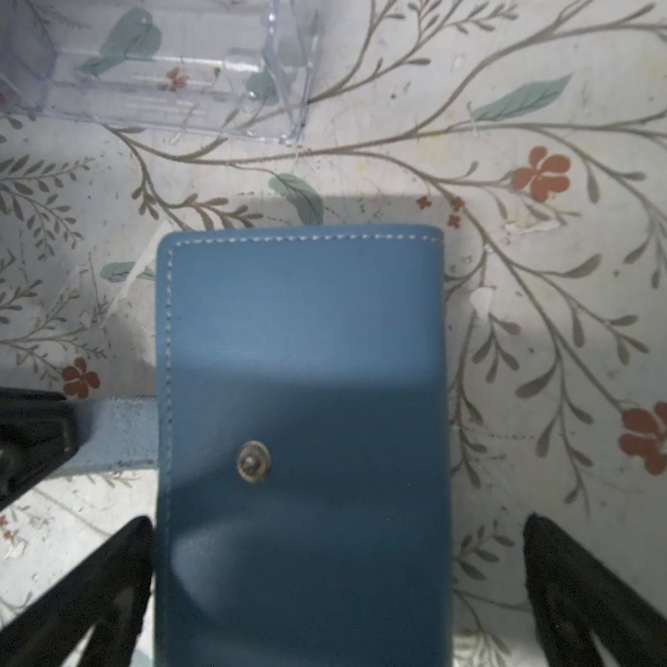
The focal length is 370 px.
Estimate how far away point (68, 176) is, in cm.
13.6
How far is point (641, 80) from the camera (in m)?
0.108
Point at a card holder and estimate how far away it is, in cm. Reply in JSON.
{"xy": [300, 346], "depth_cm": 8.9}
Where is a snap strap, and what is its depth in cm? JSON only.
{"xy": [117, 432], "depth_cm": 11.1}
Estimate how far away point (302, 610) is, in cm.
8.6
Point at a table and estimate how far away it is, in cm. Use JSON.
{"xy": [637, 289], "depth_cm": 10.5}
